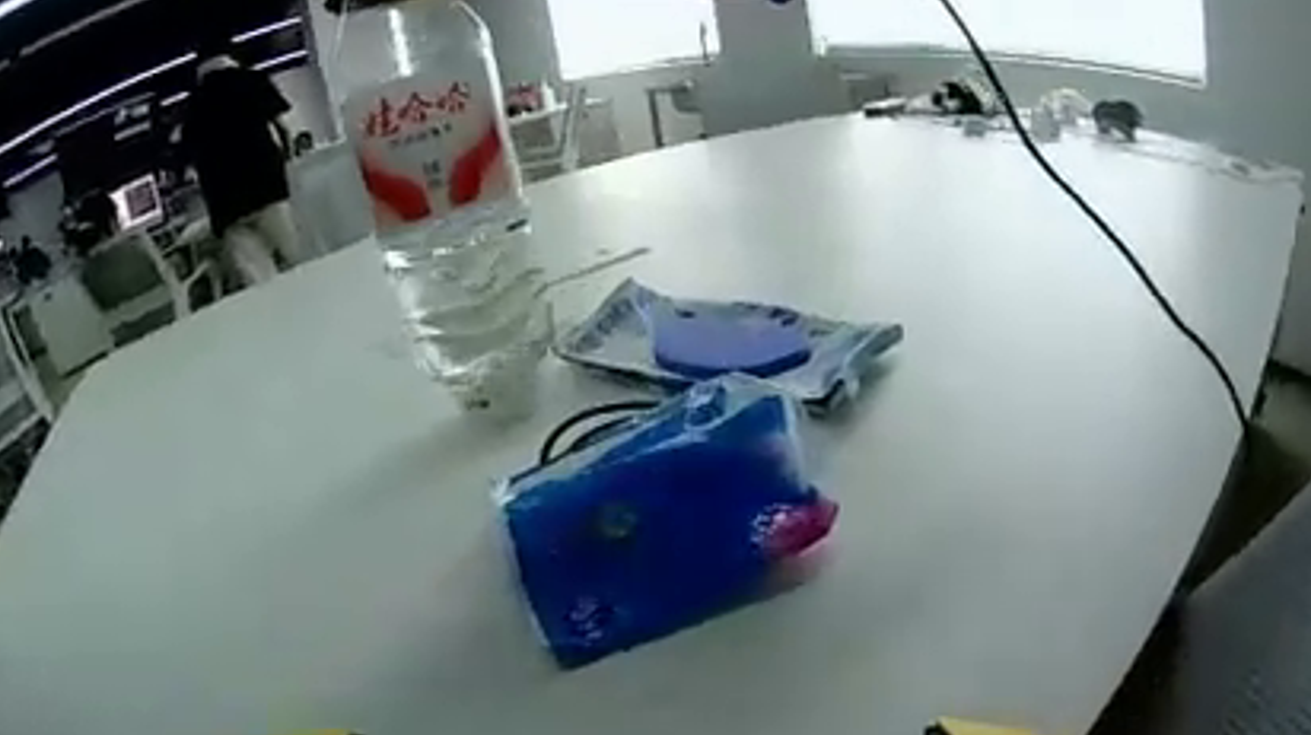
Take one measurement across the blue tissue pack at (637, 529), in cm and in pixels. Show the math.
Physical span: about 12.7 cm
Edges: (522, 580), (799, 459)
Span in the image = sqrt((799 - 522)^2 + (580 - 459)^2) = 302 px
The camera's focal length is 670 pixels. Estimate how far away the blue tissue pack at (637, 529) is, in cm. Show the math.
Depth = focal length * physical span / span in the image = 670 * 12.7 / 302 = 28.2 cm
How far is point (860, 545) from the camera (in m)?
0.28
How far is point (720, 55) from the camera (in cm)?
307.4
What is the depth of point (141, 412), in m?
0.59
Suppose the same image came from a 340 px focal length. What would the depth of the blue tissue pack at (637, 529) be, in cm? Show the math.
Depth = focal length * physical span / span in the image = 340 * 12.7 / 302 = 14.3 cm
